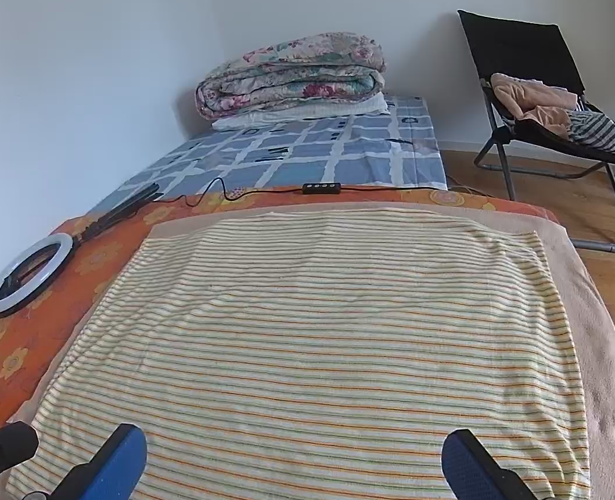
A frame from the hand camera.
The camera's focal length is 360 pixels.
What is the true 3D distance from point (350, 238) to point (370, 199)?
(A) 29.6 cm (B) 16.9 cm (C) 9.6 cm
(B) 16.9 cm
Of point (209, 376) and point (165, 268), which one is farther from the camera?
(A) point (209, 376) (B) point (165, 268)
(B) point (165, 268)
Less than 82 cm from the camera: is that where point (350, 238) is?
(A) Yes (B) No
(A) Yes
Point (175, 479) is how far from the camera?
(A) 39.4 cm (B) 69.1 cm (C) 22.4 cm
(C) 22.4 cm
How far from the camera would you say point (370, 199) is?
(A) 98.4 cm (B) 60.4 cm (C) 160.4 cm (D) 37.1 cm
(B) 60.4 cm
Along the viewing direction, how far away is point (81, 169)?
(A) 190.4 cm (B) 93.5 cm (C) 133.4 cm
(B) 93.5 cm
